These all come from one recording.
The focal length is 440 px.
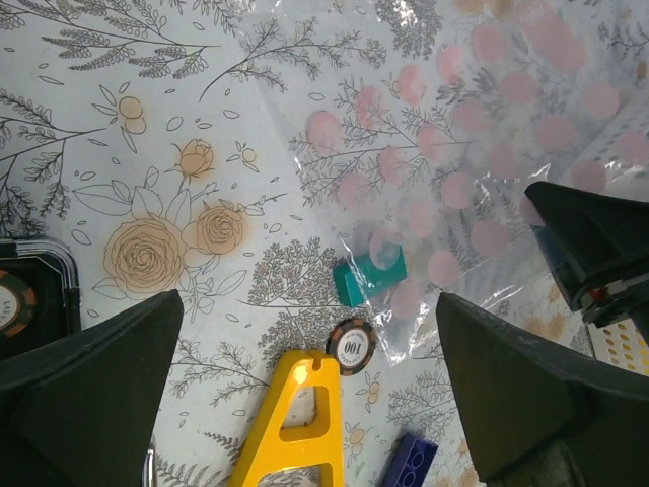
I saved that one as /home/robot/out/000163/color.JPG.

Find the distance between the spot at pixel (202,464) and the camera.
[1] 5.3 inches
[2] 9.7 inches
[2]
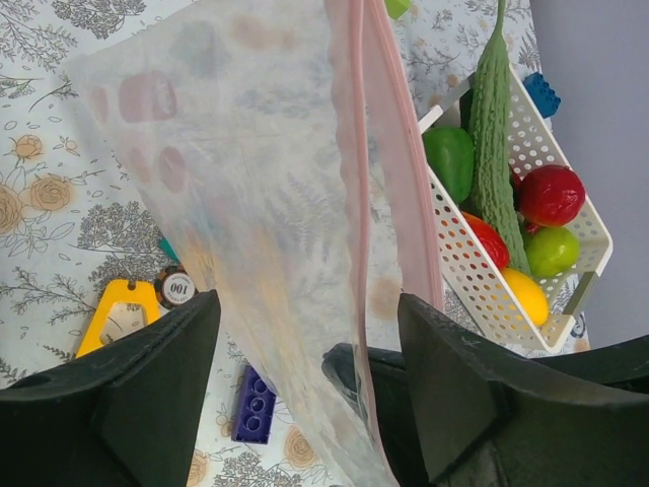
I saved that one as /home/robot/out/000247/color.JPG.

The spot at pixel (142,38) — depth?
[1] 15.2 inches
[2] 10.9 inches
[1]
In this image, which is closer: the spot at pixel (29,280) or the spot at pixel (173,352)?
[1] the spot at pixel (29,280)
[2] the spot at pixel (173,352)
[2]
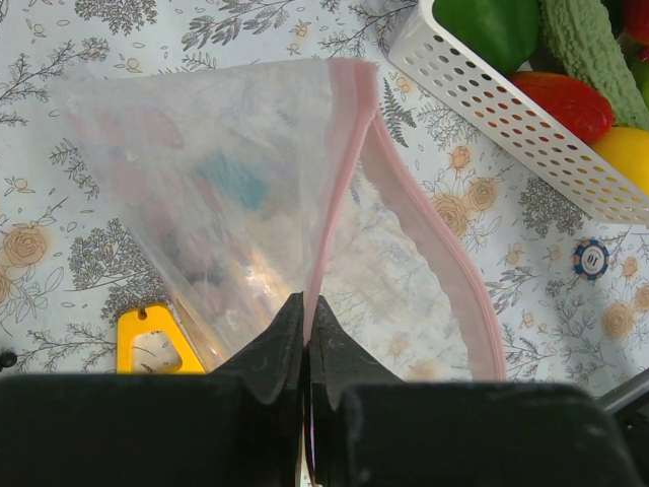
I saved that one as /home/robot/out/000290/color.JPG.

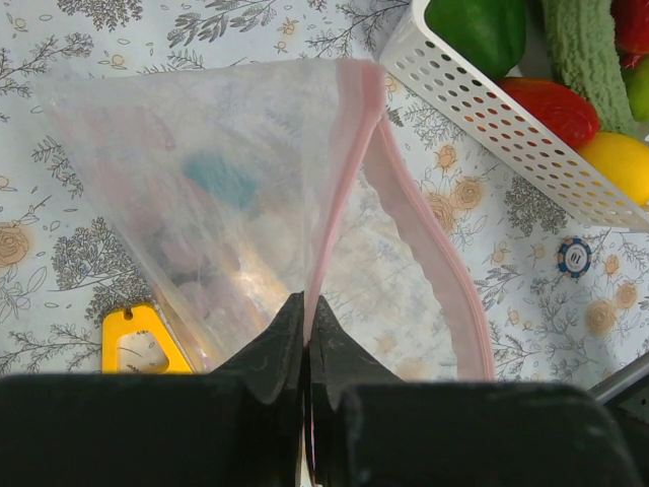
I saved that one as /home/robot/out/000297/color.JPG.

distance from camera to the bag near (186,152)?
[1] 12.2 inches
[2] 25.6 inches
[1]
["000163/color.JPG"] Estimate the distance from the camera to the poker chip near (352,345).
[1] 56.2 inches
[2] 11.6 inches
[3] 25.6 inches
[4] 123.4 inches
[2]
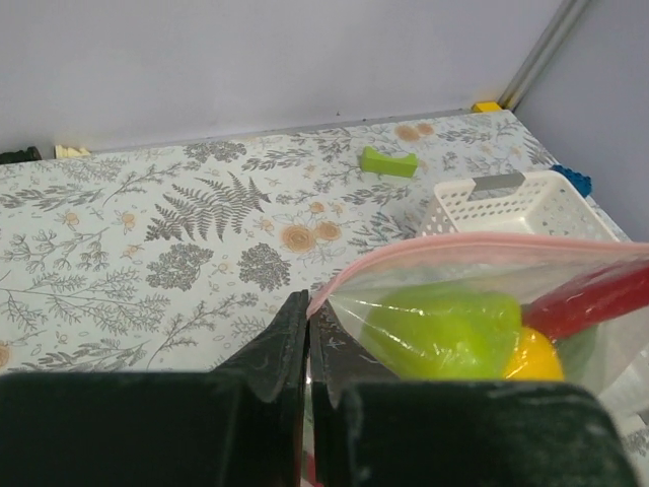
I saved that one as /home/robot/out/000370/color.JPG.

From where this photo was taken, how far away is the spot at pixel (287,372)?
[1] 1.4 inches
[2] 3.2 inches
[2]
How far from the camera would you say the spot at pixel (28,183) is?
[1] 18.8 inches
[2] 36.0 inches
[1]
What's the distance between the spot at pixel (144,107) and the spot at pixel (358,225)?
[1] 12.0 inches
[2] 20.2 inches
[1]
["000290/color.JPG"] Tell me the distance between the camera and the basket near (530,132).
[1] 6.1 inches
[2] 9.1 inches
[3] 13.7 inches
[3]
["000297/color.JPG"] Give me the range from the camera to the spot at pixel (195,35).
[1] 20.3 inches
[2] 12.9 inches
[2]
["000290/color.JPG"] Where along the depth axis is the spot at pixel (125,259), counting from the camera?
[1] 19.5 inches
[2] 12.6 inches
[2]
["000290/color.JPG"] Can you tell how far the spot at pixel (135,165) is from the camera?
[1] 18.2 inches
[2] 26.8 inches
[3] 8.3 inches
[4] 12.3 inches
[4]
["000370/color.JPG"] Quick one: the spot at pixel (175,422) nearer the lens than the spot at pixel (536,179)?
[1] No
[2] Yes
[2]
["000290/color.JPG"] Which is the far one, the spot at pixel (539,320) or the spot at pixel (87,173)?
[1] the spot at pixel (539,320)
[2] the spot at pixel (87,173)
[1]
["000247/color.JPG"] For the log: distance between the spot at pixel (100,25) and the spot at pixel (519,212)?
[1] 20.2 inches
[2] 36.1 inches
[1]
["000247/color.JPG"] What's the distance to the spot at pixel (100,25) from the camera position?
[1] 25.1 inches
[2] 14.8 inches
[2]
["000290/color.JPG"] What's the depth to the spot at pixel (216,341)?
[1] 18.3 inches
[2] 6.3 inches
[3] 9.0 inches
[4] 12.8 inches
[4]
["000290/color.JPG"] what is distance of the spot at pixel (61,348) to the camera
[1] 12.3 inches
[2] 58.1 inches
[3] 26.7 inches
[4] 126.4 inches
[1]
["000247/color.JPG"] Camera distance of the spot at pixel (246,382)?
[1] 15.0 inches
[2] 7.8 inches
[1]
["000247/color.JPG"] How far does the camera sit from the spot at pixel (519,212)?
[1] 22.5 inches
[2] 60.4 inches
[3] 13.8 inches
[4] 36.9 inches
[1]
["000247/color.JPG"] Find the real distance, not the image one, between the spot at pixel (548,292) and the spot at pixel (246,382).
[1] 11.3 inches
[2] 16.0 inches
[2]
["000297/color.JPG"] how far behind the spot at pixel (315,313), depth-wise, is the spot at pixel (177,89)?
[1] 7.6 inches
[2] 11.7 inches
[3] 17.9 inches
[1]
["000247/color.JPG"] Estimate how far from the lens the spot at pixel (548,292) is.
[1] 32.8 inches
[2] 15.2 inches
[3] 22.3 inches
[3]
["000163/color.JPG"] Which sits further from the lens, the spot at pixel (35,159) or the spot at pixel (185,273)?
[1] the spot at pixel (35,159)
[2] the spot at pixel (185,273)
[2]
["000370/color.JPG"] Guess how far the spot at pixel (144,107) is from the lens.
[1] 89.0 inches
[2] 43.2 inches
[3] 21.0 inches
[3]
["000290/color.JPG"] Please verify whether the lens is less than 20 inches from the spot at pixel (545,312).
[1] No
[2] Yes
[2]
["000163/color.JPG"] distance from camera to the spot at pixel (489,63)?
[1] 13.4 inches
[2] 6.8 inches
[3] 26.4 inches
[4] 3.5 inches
[1]
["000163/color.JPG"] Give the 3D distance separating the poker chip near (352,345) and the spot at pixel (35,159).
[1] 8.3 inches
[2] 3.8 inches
[1]
